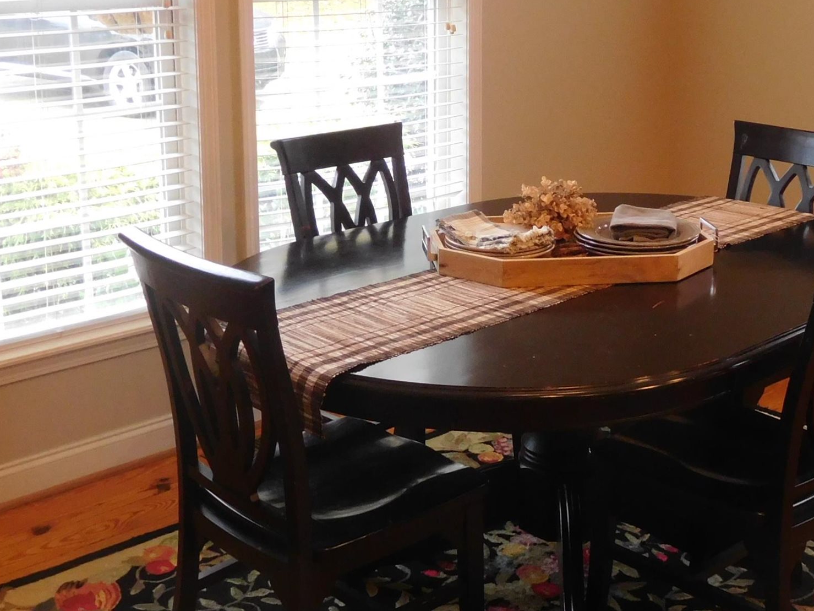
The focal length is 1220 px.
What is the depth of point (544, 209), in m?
2.718
